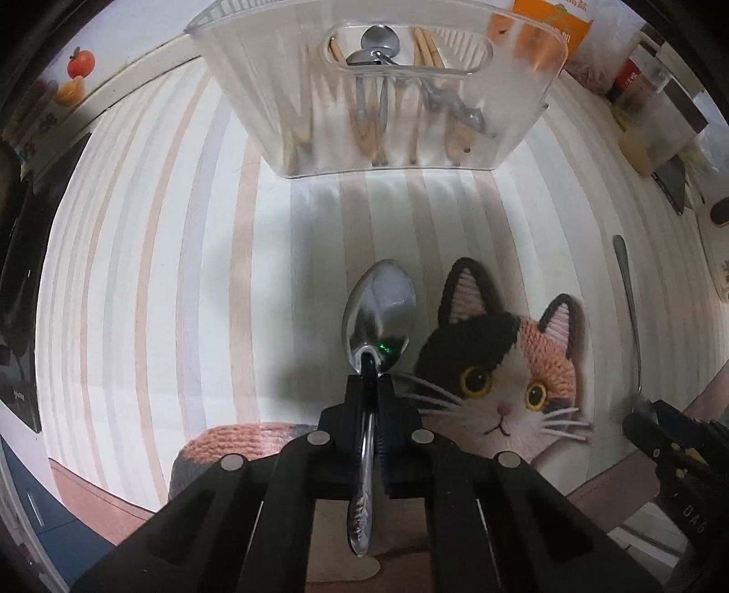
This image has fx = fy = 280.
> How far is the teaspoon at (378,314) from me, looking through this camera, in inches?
about 5.0 in
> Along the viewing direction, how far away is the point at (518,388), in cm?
about 12.9 cm
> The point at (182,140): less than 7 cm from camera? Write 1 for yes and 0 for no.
0
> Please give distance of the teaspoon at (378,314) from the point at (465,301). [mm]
about 47 mm
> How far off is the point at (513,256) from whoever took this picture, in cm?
about 14.3 cm
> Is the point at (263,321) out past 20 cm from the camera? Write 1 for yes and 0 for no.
0
